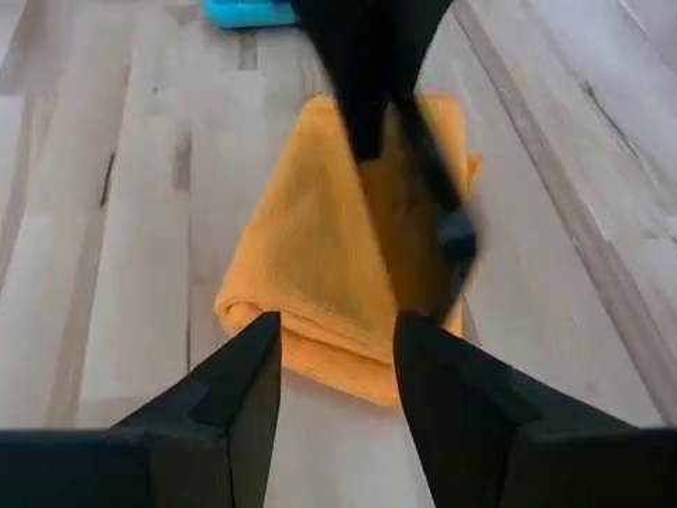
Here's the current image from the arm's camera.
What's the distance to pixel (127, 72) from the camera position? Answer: In this image, the depth of pixel (127, 72) is roughly 299 mm.
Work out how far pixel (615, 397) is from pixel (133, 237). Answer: The Euclidean distance from pixel (615, 397) to pixel (133, 237) measures 243 mm.
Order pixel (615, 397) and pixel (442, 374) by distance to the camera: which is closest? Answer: In the depth comparison of pixel (615, 397) and pixel (442, 374), the closer one is pixel (442, 374).
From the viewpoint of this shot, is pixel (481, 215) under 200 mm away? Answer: No
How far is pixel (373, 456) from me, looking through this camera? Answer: Pixel (373, 456) lies at roughly 187 mm from the camera.
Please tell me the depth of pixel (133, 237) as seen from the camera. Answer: The camera's distance to pixel (133, 237) comes out to 230 mm.
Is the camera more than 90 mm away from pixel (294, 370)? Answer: Yes
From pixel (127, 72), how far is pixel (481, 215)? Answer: The distance separating pixel (127, 72) and pixel (481, 215) is roughly 249 mm.
